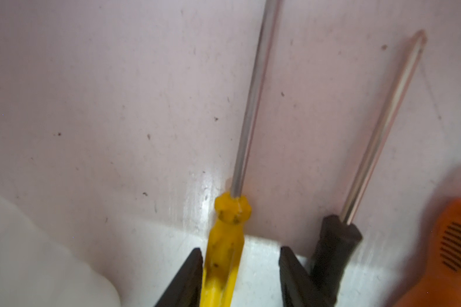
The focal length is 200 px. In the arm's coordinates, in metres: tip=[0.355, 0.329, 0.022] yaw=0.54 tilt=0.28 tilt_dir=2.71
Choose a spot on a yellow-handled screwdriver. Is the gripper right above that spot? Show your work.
Yellow-handled screwdriver: at (226, 240)
Spot straight below the gripper: (249, 248)
Gap right in the picture ≈ -0.008 m
Gap up in the picture ≈ 0.013 m
Picture right, in the arm's axes = (cos(yaw), sin(yaw)) = (cos(0.54), sin(0.54)) = (0.858, 0.514)
Picture up, in the arm's axes = (-sin(yaw), cos(yaw)) = (-0.514, 0.858)
Move = gap right × picture right + gap up × picture up = -0.008 × (0.858, 0.514) + 0.013 × (-0.514, 0.858) = (-0.014, 0.007) m
New position = tip + move = (0.355, 0.329) + (-0.014, 0.007) = (0.341, 0.336) m
Length of the move = √((-0.014)² + 0.007²) = 0.016 m
Lined up (within 0.02 m)? 0.016 < 0.02, so yes
